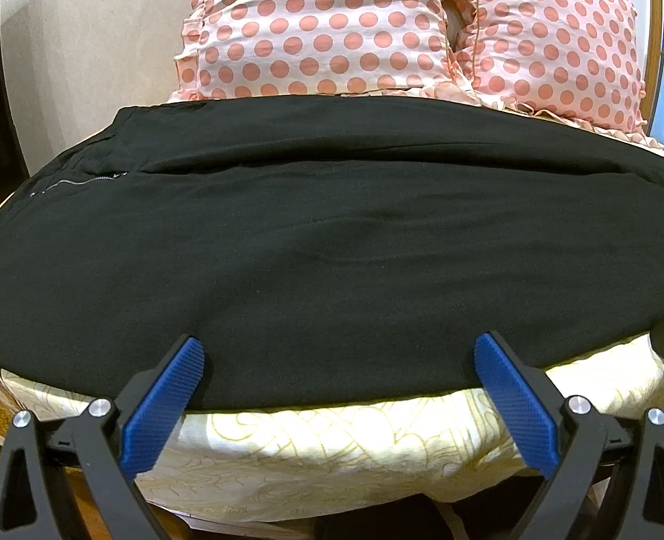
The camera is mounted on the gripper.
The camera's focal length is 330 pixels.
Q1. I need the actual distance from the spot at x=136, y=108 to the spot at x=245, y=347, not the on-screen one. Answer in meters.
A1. ~0.492 m

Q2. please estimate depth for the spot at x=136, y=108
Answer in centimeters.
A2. ~40.5 cm

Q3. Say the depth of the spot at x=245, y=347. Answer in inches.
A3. ~4.5 in

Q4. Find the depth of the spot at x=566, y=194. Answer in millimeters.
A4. ~199 mm

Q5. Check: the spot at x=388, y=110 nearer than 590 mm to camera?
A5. yes

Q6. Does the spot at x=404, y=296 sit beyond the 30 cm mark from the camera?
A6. no

